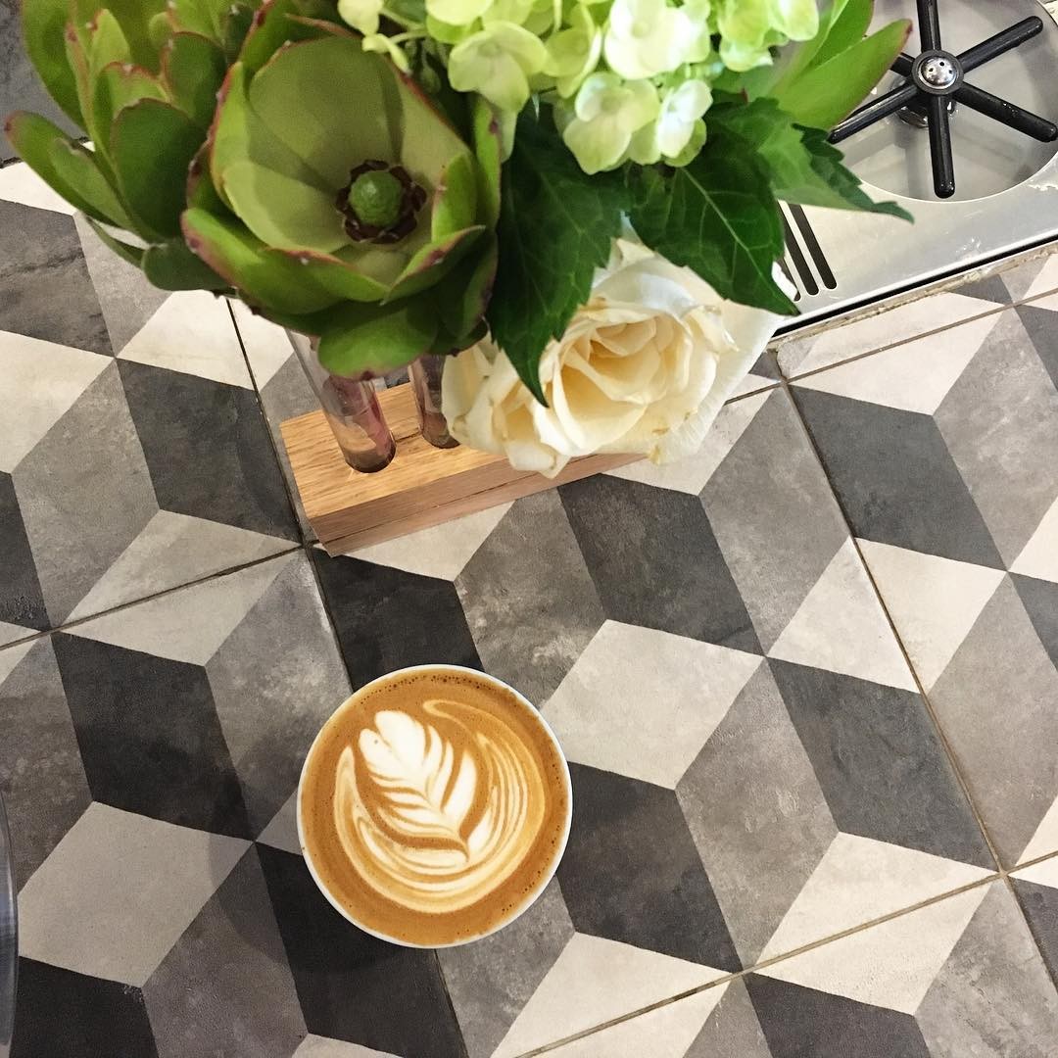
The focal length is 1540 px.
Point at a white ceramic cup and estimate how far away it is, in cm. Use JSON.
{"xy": [564, 779], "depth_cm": 58.0}
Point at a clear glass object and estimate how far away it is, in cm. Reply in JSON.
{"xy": [348, 410], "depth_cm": 50.9}
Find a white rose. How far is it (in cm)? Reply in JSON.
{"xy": [613, 372], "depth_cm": 39.0}
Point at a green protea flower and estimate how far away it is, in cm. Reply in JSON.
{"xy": [348, 204], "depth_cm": 37.5}
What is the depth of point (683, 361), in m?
0.382
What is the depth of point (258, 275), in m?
0.347
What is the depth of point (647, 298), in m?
0.364
